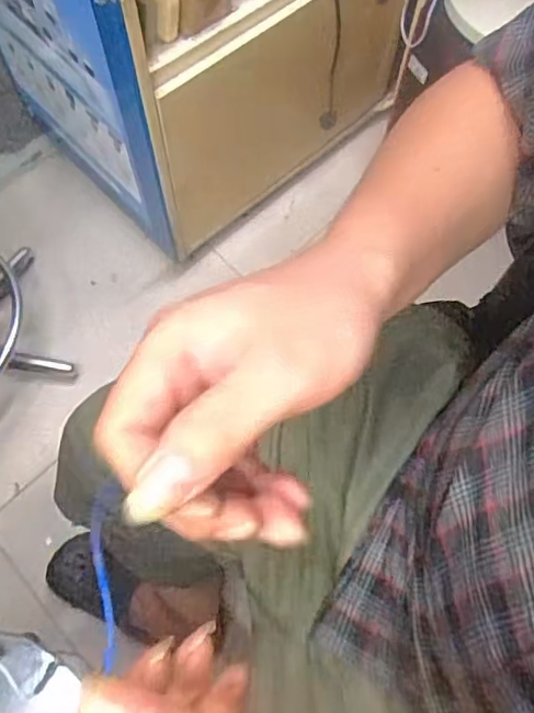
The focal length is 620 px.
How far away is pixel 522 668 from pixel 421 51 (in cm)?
105.0

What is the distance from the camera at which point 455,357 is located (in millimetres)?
513

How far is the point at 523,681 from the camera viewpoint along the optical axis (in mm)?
329

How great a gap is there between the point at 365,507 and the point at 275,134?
0.852 metres

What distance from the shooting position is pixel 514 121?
345 mm

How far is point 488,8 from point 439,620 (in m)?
1.073

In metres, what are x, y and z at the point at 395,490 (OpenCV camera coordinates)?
(0.096, 0.095, 0.486)

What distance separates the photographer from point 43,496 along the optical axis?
1136 millimetres

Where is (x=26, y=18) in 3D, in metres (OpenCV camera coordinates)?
(-0.375, -0.527, 0.901)

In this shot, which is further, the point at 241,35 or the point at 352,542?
the point at 241,35

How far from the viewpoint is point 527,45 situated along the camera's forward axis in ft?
1.113

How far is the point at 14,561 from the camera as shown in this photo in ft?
3.613

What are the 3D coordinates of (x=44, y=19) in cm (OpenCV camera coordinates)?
(-32.3, -48.9, 83.8)

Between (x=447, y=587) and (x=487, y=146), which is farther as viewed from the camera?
(x=447, y=587)

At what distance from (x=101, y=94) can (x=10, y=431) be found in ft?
2.038

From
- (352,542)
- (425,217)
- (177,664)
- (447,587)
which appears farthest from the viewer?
(352,542)

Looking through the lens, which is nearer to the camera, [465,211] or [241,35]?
[465,211]

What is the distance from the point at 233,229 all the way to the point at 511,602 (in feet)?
3.396

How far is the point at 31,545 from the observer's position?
43.66 inches

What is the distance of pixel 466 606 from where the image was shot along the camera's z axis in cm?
36.3

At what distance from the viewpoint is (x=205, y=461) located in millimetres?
215

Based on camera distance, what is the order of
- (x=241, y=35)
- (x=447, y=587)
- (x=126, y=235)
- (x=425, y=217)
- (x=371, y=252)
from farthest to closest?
1. (x=126, y=235)
2. (x=241, y=35)
3. (x=447, y=587)
4. (x=425, y=217)
5. (x=371, y=252)

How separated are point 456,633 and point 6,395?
1.038 meters
